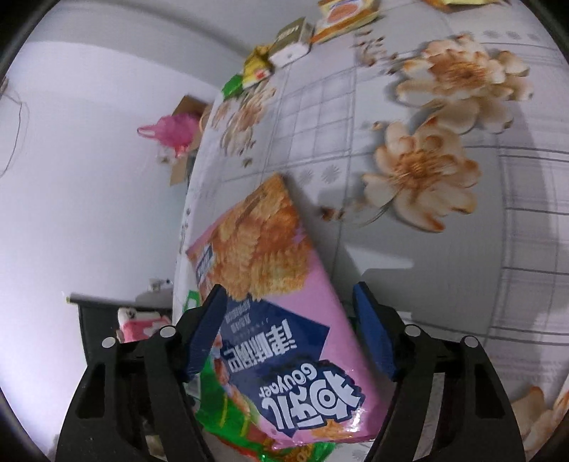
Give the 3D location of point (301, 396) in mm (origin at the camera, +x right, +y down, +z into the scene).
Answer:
(6, 93, 99)

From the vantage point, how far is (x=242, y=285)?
0.155 meters

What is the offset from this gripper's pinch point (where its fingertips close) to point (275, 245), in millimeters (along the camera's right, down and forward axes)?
(-12, -28, 16)

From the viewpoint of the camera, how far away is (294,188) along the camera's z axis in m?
0.174

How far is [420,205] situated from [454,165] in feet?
0.100

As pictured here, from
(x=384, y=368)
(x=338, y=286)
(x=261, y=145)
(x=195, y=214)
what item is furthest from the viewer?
(x=195, y=214)

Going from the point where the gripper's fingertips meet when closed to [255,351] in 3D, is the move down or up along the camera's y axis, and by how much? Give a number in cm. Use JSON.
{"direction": "down", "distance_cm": 4.3}

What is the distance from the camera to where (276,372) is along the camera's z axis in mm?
115

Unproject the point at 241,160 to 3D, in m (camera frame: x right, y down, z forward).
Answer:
(-0.062, -0.090, 0.254)

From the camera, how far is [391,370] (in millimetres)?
65

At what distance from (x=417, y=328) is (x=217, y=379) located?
0.616 ft

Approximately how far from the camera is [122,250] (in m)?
1.073

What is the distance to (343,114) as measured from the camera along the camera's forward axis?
149 millimetres

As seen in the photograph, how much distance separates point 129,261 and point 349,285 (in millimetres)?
1469

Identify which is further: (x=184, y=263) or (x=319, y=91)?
(x=184, y=263)

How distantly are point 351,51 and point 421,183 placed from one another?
0.520 feet

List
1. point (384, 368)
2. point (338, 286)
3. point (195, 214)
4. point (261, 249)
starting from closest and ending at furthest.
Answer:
1. point (384, 368)
2. point (338, 286)
3. point (261, 249)
4. point (195, 214)

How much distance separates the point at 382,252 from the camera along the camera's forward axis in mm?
113

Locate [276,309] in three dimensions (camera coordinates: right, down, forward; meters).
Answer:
(-0.009, 0.047, 0.127)

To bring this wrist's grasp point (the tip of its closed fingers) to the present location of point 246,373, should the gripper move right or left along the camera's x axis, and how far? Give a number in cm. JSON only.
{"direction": "left", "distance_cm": 3.4}

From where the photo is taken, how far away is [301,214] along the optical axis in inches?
6.40

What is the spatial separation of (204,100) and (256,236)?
1.141m

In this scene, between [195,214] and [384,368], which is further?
[195,214]

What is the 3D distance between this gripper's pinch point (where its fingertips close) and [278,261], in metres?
0.023

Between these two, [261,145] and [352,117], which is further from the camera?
[261,145]

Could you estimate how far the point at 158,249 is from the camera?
124.3cm

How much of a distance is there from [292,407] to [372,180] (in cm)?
14.8
